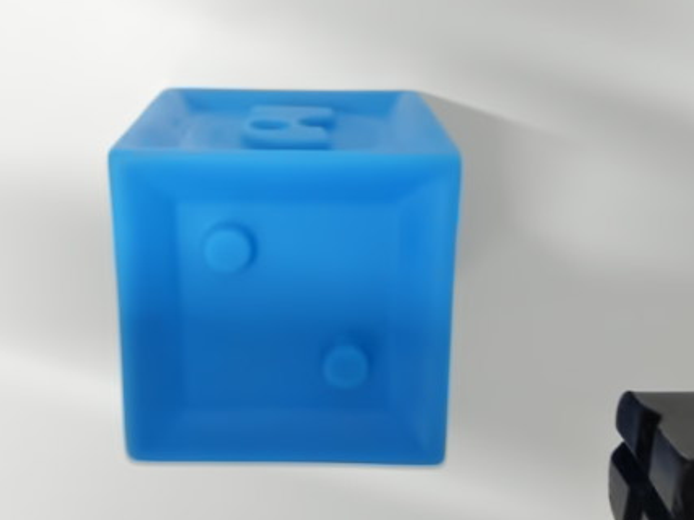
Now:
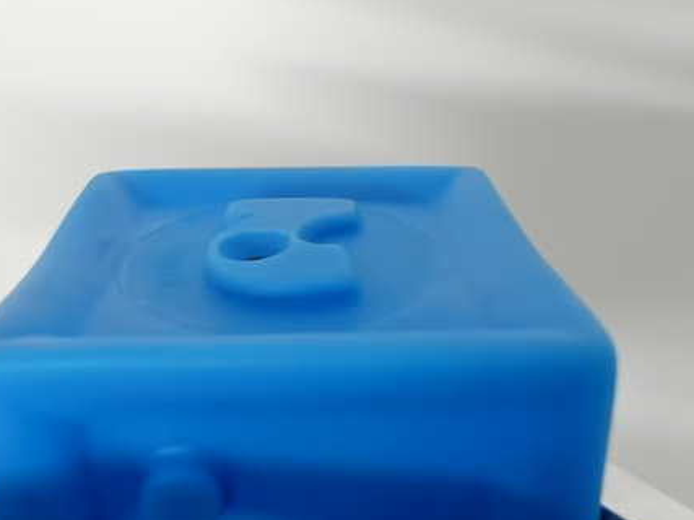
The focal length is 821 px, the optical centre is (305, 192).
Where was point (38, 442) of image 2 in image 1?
moved
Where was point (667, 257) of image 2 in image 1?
[693, 288]
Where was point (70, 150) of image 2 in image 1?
out of view
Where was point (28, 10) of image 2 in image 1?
out of view
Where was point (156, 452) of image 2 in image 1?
moved
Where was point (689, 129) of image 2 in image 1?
out of view
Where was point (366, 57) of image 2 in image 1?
out of view
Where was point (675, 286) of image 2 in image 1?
out of view
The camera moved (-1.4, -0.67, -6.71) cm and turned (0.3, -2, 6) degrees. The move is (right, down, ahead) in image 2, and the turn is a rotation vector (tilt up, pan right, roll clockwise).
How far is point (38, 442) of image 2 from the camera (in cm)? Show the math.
Match in image 1: it moved, so can't triangulate
Estimated depth ≈ 7.2 cm
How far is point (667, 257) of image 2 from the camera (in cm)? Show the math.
Match in image 1: (693, 288)
Lens distortion: small
Corrected for the turn = (693, 288) rotated by (-0.3, 2, -6) degrees = (737, 251)
Parallax in x = 737 - 667 = 70 px
Pixels from centre = 737 - 305 = 432 px
Depth = (focal length × move right - pixels from centre × move ahead) / parallax = (821 × (-1.4) - 432 × (-6.71)) / 70 = (-1149.4 - (-2898.72)) / 70 = 1749.32 / 70 = 25.0 cm
